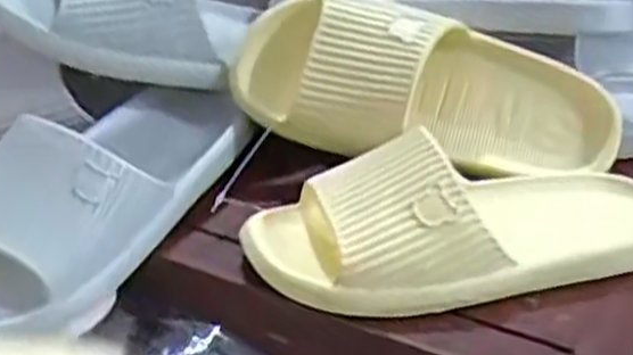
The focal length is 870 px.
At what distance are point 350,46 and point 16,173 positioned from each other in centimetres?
21.4

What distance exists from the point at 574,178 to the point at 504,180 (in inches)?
1.76

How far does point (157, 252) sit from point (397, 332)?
0.522ft

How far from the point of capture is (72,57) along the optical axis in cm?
56.5

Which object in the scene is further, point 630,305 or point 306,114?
point 306,114

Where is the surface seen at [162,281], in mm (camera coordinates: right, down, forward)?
(-94, 64, 531)

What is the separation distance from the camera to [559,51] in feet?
1.96

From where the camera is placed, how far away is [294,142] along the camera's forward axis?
1.916ft

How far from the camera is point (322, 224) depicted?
0.50 meters

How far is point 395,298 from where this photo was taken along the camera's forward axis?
466 millimetres

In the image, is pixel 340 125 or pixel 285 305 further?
pixel 340 125

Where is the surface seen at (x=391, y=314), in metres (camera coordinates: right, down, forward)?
(0.040, 0.074, 0.470)

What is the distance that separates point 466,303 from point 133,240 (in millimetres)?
191

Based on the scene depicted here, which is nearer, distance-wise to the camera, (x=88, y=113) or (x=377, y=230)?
(x=377, y=230)

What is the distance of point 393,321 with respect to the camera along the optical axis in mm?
469

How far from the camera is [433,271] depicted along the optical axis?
46.5cm

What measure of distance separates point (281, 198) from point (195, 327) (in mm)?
127

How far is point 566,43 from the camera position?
23.42 inches

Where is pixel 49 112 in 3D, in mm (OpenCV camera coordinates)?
(-175, -43, 569)

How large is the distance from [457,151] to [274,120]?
0.12 m

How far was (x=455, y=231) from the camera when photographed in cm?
46.6
